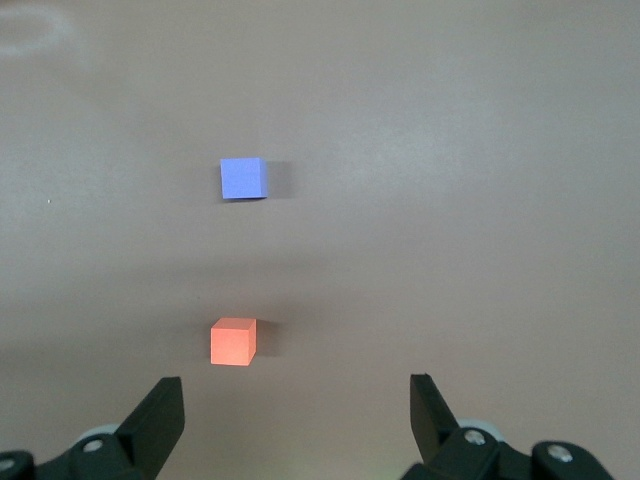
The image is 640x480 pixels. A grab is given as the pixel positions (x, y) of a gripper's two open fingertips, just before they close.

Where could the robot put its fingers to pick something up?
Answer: [[250, 153], [250, 203]]

